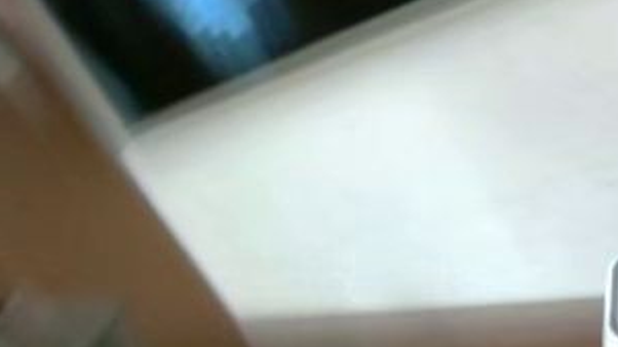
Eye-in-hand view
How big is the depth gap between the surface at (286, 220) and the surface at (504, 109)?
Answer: 30.8cm
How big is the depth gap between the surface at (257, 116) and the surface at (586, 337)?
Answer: 20.2cm
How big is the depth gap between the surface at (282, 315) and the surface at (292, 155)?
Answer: 23.2cm
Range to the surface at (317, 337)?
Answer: 99.1cm
